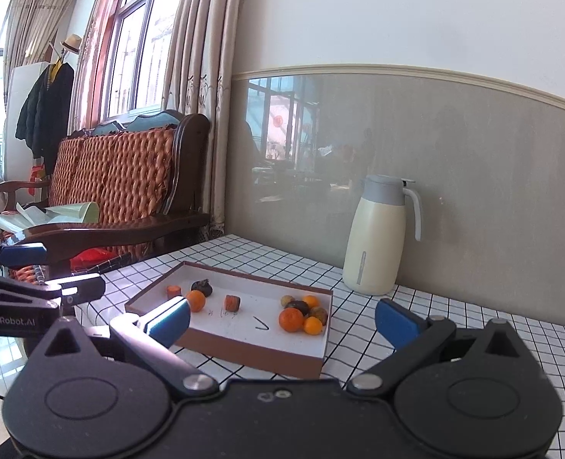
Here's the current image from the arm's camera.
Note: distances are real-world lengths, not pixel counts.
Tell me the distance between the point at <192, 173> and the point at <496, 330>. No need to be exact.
roughly 95 centimetres
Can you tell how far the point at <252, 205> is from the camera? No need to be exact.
I'd say 96 centimetres.
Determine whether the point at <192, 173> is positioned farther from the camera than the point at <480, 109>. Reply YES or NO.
YES
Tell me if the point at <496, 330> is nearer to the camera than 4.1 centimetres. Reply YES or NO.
NO
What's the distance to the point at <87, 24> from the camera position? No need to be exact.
The camera is 145 centimetres from the point at <87, 24>.
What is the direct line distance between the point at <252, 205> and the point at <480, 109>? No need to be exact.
Around 76 centimetres.
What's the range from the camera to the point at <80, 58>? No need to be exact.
152 centimetres or so.
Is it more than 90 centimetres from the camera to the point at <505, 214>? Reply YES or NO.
NO
